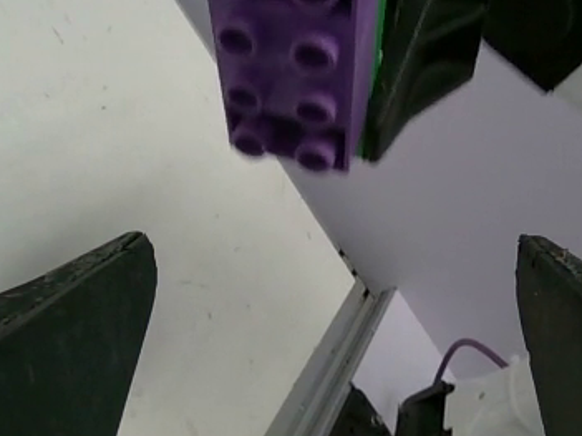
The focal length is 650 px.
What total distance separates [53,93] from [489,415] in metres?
0.41

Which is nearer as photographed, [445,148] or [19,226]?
[19,226]

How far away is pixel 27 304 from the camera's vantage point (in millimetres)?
104

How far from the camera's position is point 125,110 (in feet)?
1.91

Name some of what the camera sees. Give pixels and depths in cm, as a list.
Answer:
- purple brick [287,38]: 13.1 cm

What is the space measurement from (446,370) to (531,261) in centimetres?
75.7

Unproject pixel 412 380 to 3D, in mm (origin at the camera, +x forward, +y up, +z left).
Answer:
(775, -192, -145)

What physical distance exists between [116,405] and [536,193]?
0.66 meters

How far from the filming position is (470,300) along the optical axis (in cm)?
79.9

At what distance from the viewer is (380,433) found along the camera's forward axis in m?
0.67

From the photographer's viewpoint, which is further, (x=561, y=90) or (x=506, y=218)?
(x=506, y=218)

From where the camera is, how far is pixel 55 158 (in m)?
0.50

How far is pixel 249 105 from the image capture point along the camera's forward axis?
148 millimetres

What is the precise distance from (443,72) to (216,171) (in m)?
0.45

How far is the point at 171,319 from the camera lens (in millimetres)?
530

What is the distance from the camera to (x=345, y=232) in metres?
0.82

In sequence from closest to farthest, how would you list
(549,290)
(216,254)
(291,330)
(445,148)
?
(549,290) < (216,254) < (291,330) < (445,148)

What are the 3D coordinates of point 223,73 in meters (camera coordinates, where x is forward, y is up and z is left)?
(0.144, 0.032, 0.015)
